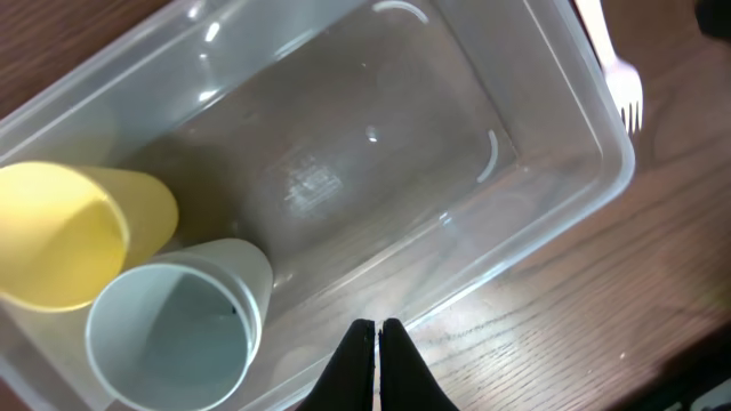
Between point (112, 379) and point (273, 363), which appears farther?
point (273, 363)

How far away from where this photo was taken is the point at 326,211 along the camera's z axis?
274 millimetres

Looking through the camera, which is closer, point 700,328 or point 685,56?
point 685,56

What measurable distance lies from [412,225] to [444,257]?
0.04 metres

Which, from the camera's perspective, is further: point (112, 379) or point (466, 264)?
point (466, 264)

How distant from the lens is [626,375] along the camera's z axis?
1.012ft

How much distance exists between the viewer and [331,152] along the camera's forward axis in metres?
0.27

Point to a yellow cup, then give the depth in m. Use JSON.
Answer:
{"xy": [57, 233], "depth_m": 0.219}

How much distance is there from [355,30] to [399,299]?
0.20 metres

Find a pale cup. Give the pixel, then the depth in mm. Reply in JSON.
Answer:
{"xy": [171, 331], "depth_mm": 211}

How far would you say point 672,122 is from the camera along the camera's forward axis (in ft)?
0.91

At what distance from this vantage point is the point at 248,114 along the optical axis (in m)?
0.26

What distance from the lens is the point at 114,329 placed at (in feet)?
0.60

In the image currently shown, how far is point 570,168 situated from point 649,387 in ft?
0.67

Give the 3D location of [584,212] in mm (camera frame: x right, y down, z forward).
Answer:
(163, 5, 279)

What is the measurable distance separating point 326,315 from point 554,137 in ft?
0.72

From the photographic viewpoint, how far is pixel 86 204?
0.24m

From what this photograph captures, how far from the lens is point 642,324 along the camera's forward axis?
11.90 inches

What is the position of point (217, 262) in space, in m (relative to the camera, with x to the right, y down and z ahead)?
(-0.079, 0.029, 0.194)
